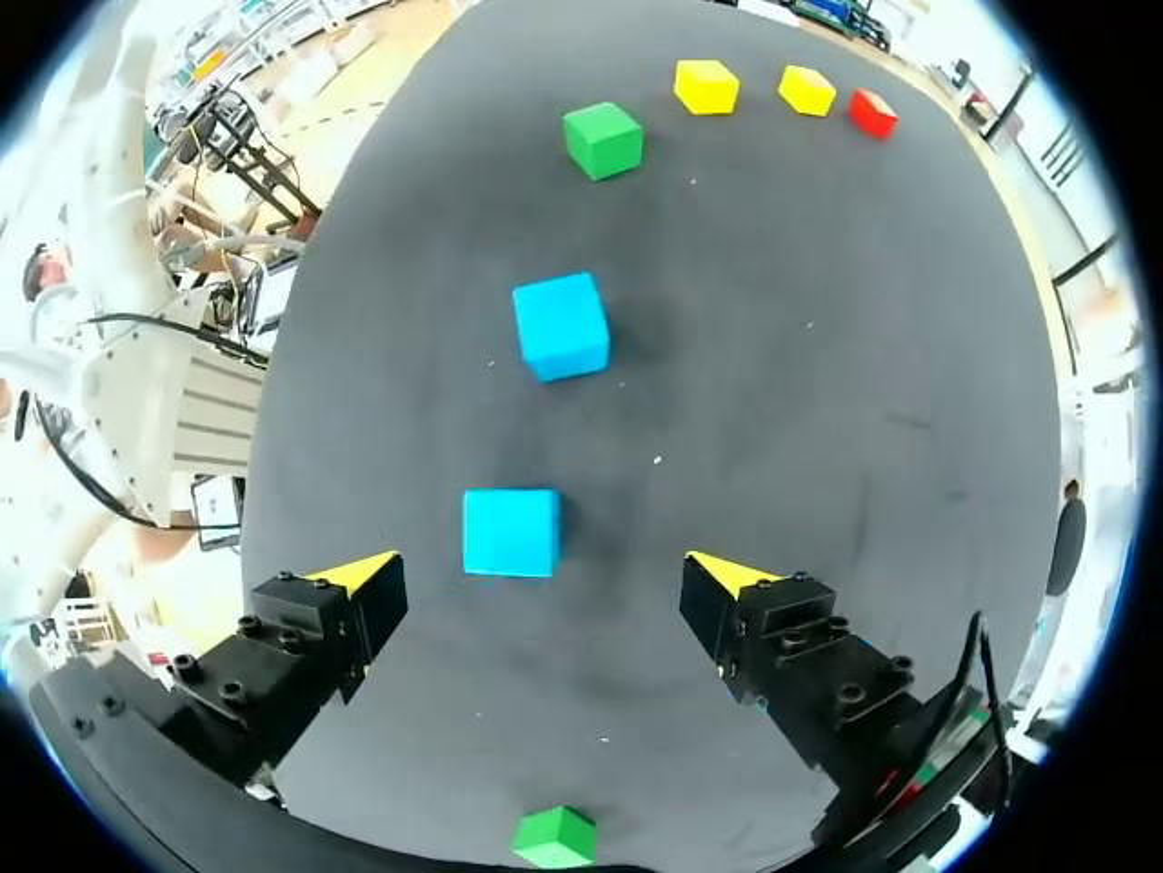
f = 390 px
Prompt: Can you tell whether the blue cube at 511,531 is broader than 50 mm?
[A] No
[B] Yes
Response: [A]

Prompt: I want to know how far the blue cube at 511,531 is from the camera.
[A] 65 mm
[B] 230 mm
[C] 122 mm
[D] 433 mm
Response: [C]

